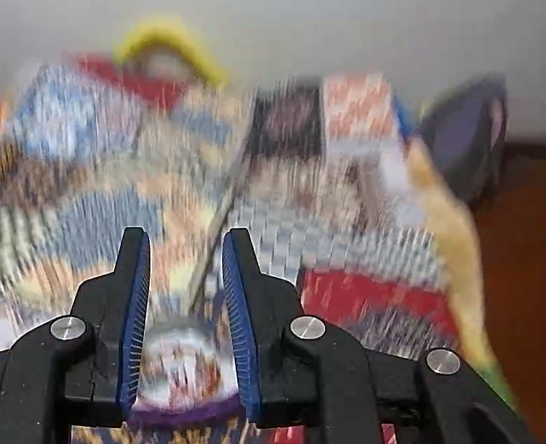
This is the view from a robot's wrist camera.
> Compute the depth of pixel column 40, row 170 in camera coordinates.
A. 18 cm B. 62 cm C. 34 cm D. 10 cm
B.
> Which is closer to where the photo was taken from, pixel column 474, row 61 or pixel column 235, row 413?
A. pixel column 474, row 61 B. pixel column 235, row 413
B.
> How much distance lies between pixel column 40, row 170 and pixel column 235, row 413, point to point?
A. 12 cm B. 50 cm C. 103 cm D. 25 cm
B.
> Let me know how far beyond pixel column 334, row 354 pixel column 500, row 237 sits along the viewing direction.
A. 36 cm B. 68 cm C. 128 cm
C.
